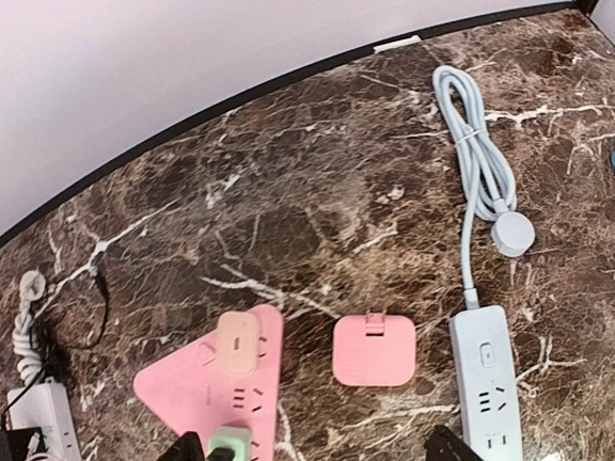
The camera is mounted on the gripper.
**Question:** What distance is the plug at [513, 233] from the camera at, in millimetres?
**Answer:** The camera is 268 millimetres from the plug at [513, 233].

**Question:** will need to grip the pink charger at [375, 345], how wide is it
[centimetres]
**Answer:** Looks like 6.5 centimetres.

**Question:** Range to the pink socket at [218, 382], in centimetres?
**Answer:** It's 26.4 centimetres away.

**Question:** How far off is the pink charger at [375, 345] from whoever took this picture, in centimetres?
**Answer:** 27.8 centimetres from the camera.

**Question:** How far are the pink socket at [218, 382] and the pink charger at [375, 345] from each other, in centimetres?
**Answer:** Approximately 12.5 centimetres.

